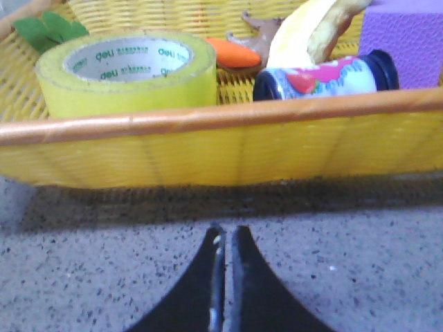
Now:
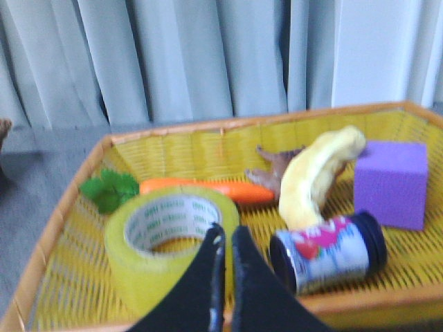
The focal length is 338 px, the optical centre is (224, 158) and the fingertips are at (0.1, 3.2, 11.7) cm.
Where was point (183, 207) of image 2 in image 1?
[146, 55]
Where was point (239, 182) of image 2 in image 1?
[219, 41]
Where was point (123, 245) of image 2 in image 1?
[60, 71]
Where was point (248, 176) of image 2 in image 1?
[231, 39]
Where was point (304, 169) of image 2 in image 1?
[300, 22]
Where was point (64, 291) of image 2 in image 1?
out of view
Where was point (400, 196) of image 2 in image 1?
[415, 50]
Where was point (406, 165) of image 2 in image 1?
[428, 8]
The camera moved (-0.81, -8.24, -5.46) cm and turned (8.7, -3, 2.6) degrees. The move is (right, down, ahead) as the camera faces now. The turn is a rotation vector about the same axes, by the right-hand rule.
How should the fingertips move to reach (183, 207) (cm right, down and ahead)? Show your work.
In image 1: (146, 55)
Lens distortion: small
With the camera's turn undone = (146, 55) rotated by (-8.7, 3, -2.6) degrees = (163, 113)
Shift in y = 113 - 207 = -94 px
Pixels from centre = 113 - 158 = -45 px
Depth = (focal length * move down - pixels from centre * move ahead) / shift = (338 * (-8.24) - (-45) * (-5.46)) / (-94) = (-2785.12 - 245.7) / (-94) = -3030.82 / (-94) = 32.2 cm
Right of the camera = (x - centre x) * depth / focal length = (183 - 224) * 32.2 / 338 = -3.9 cm
Down from the camera = (y - centre y) * depth / focal length = (207 - 158) * 32.2 / 338 = 4.7 cm
Offset = (right, down, depth) - fingertips = (-3.9, 4.7, 32.2) - (0.1, 3.2, 11.7) = (-4.0, 1.5, 20.5) cm
Would closing now pinch that exact spot? no
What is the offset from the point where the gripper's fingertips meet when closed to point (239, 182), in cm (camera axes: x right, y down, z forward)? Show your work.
In image 1: (219, 41)
Lens distortion: small
With the camera's turn undone = (219, 41) rotated by (-8.7, 3, -2.6) degrees = (233, 96)
Shift in y = 96 - 182 = -86 px
Pixels from centre = 96 - 158 = -62 px
Depth = (focal length * move down - pixels from centre * move ahead) / shift = (338 * (-8.24) - (-62) * (-5.46)) / (-86) = (-2785.12 - 338.52) / (-86) = -3123.64 / (-86) = 36.3 cm
Right of the camera = (x - centre x) * depth / focal length = (239 - 224) * 36.3 / 338 = 1.6 cm
Down from the camera = (y - centre y) * depth / focal length = (182 - 158) * 36.3 / 338 = 2.6 cm
Offset = (right, down, depth) - fingertips = (1.6, 2.6, 36.3) - (0.1, 3.2, 11.7) = (1.5, -0.6, 24.6) cm
Would closing now pinch that exact spot? no
